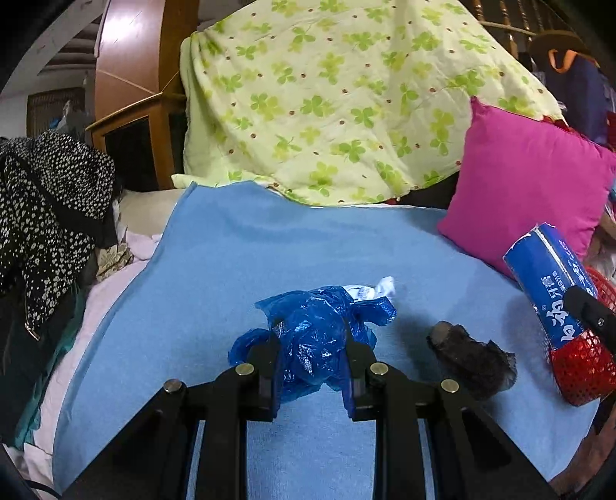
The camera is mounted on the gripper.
> farther from camera: the spot at pixel 154,190 or the crumpled blue plastic bag at pixel 314,337? Reply in plain English.
Between the spot at pixel 154,190 and the crumpled blue plastic bag at pixel 314,337, the more distant from the lens is the spot at pixel 154,190.
> From where the camera stands, is the blue blanket at pixel 231,260 or the white wrapper at pixel 378,288 closer? Reply in plain English.
Looking at the blue blanket at pixel 231,260 and the white wrapper at pixel 378,288, the camera sits closer to the white wrapper.
> camera to the spot at pixel 147,228 distance pls
Answer in centimeters. Reply in plain English.
The spot at pixel 147,228 lies at roughly 55.5 cm from the camera.
> Between the spot at pixel 151,108 and the spot at pixel 224,169, which is at greater depth? Reply in plain English.
In terms of distance to the camera, between the spot at pixel 151,108 and the spot at pixel 224,169 the larger belongs to the spot at pixel 224,169.
